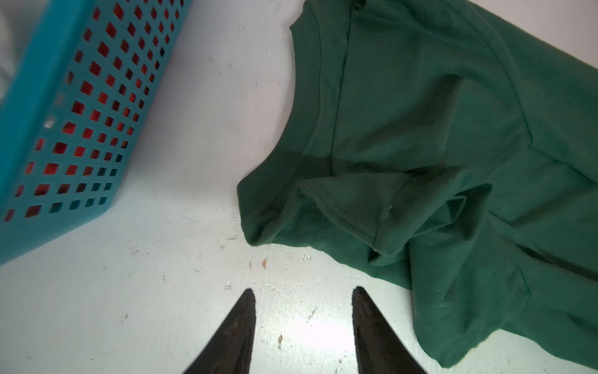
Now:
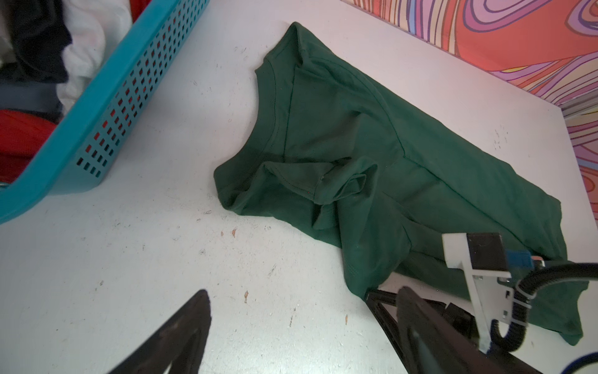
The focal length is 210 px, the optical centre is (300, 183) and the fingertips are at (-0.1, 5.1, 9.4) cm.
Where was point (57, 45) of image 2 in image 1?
out of view
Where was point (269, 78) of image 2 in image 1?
[311, 35]
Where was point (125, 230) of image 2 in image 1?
[144, 258]
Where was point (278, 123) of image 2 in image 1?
[323, 108]
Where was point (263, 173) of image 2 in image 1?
[299, 198]
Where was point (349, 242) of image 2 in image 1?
[428, 298]
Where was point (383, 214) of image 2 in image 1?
[486, 254]
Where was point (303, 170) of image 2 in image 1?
[359, 189]
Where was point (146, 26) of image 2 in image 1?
out of view
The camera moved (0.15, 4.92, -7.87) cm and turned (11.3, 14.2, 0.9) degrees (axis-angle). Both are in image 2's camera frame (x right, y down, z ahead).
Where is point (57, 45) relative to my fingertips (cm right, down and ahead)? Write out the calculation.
Same point in image 1: out of view, so can't triangulate
Depth ≈ 12.9 cm
Right of the camera ≈ -15.0 cm
Down from the camera ≈ -8.0 cm
From the fingertips = (right, down, depth) − fingertips = (-15.0, -8.0, 12.9) − (-0.1, 5.1, 9.4) = (-14.9, -13.1, 3.5) cm
If I closed now, would that point be between the fingertips? no
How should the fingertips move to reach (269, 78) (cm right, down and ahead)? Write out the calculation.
Same point in image 1: (311, 35)
Lens distortion: small
With the camera's turn undone = (311, 35) rotated by (-11.3, -14.2, -0.9) degrees = (258, 88)
Shift in x = 258 − 269 = -11 px
Pixels from centre = 258 − 300 = -42 px
Depth = (focal length × move right − pixels from centre × move ahead) / shift = (210 × 0.15 − (-42) × (-7.87)) / (-11) = (31.5 − 330.54) / (-11) = -299.04 / (-11) = 27.2 cm
Right of the camera ≈ -4.0 cm
Down from the camera ≈ -12.9 cm
From the fingertips = (right, down, depth) − fingertips = (-4.0, -12.9, 27.2) − (-0.1, 5.1, 9.4) = (-3.9, -18.0, 17.8) cm
If I closed now, would that point be between the fingertips? no
